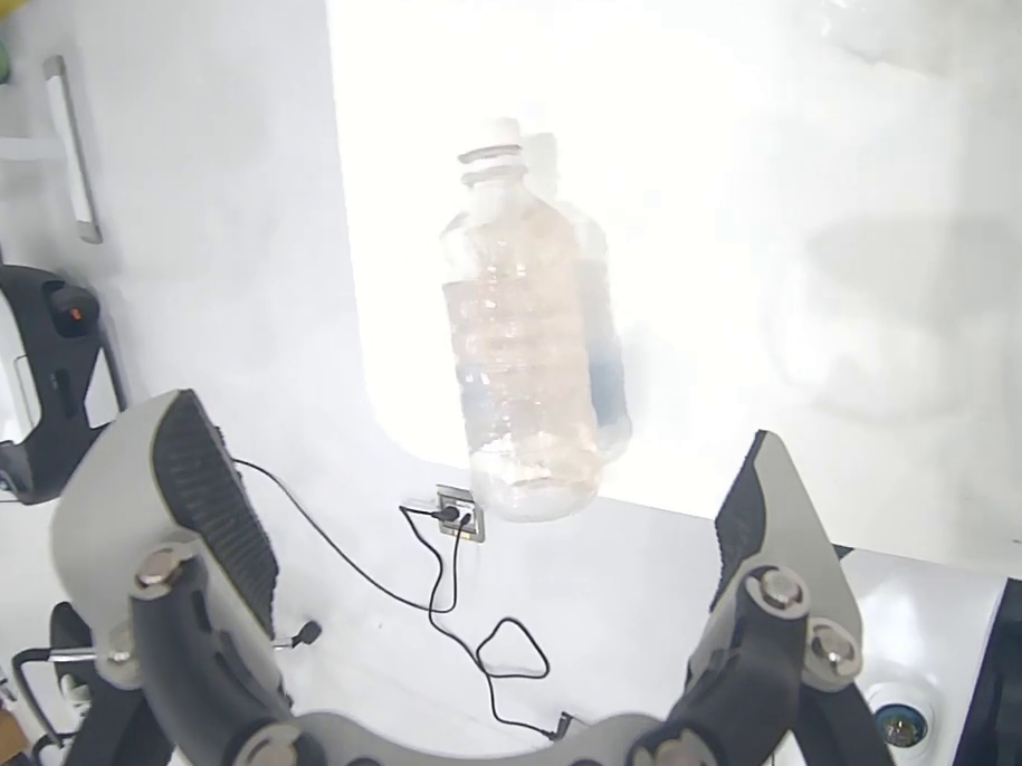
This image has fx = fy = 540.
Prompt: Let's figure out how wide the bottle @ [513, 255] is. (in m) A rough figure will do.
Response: 0.06 metres

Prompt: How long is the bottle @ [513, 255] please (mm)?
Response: 186 millimetres

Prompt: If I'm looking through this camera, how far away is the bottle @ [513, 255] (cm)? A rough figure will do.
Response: 24 centimetres

